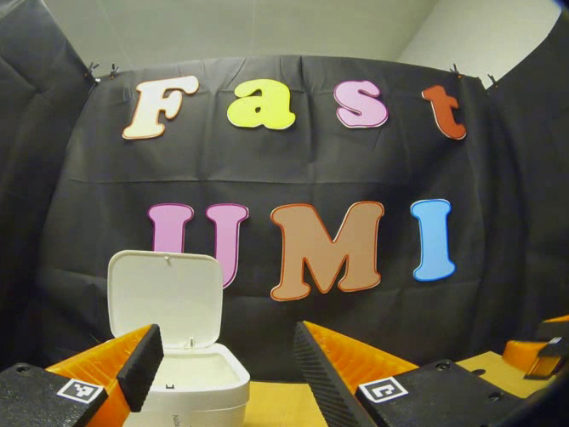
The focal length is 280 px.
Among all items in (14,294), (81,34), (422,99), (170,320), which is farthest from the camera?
(81,34)

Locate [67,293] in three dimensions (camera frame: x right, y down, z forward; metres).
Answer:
(-0.659, 0.310, 0.605)

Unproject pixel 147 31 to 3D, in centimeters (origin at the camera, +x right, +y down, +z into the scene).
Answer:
(-95.8, -158.3, 138.8)

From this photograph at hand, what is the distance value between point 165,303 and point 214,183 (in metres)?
0.467

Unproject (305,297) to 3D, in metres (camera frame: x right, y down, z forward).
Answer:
(0.066, 0.263, 0.715)

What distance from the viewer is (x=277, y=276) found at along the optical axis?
2.356ft

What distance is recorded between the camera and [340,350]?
0.366 feet

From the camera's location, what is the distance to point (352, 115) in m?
0.821

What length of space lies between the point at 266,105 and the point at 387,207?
0.530 metres

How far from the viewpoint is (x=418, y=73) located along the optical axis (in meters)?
0.834

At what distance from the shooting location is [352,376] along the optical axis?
88 mm

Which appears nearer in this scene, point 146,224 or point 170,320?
point 170,320

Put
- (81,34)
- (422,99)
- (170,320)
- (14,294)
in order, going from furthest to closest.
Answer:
(81,34), (422,99), (14,294), (170,320)

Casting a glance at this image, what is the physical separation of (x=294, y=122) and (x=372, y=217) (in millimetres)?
409

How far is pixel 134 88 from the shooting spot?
832 millimetres

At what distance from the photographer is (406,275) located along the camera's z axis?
2.369 feet

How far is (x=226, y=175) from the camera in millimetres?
763

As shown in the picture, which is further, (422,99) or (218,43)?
(218,43)

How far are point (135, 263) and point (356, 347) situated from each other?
35.7 cm

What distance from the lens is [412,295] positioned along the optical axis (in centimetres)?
70.5

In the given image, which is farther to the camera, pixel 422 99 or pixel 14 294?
pixel 422 99

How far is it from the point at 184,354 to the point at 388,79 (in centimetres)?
110.9

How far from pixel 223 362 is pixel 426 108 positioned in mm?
1013
